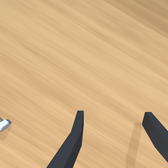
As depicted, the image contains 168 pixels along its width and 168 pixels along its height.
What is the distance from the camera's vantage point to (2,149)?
161 mm

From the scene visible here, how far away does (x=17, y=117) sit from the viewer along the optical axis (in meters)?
0.15

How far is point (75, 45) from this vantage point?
0.13m

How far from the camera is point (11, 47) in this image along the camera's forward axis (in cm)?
14.7

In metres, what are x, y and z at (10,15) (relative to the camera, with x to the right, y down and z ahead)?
(-0.092, -0.086, 0.143)

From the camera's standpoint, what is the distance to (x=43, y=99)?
0.478 ft

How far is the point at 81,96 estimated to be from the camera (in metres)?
0.14

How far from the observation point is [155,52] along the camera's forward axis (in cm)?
11.9

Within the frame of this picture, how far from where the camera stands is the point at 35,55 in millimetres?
142

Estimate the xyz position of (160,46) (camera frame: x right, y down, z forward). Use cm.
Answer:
(8.8, -4.3, 11.8)

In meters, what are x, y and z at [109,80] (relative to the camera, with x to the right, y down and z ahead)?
(0.032, -0.004, 0.130)

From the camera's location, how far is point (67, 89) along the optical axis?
0.458ft
